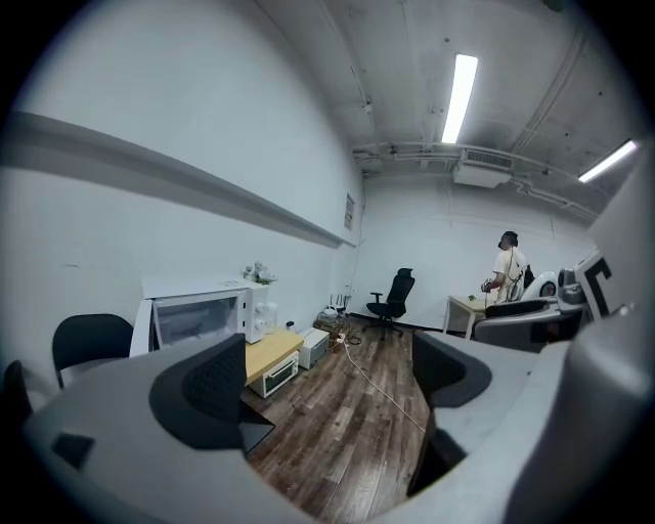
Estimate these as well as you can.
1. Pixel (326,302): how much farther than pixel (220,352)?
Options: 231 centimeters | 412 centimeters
231 centimeters
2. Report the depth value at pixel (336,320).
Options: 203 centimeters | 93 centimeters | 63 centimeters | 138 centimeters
203 centimeters
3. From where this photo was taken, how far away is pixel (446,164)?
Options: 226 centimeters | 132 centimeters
226 centimeters
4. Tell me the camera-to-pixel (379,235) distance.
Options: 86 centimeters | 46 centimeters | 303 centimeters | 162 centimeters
303 centimeters
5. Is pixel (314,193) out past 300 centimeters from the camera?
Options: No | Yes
No
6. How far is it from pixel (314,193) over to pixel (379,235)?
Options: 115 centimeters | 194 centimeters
194 centimeters
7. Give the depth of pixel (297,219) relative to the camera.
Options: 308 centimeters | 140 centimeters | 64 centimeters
140 centimeters
